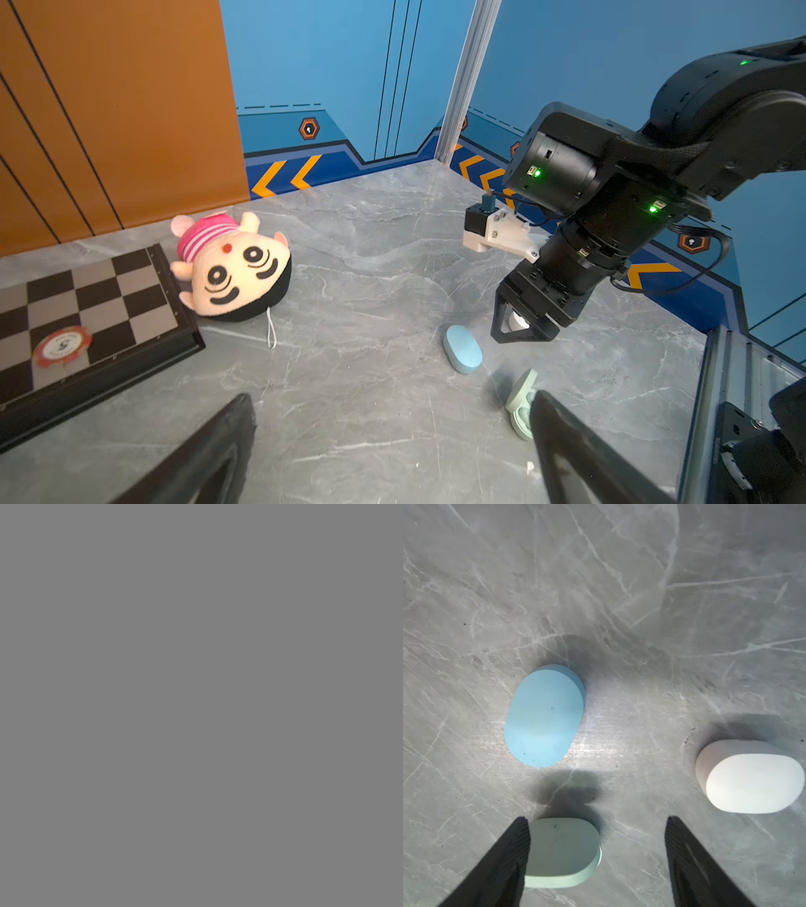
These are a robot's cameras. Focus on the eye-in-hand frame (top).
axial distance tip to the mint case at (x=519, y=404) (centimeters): 15.4
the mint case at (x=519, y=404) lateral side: right
